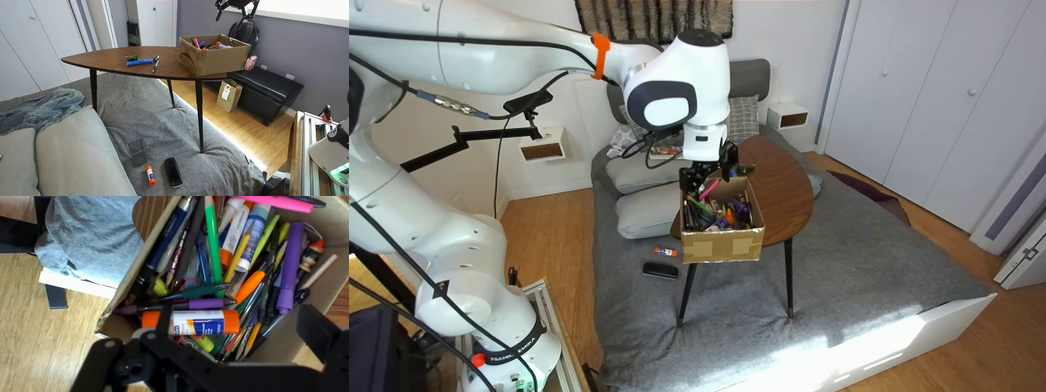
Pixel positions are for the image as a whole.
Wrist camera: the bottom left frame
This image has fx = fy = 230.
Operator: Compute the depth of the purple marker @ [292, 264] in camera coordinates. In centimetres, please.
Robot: 28.4
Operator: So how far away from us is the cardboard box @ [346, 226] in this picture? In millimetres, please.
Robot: 259
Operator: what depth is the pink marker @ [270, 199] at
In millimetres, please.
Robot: 231
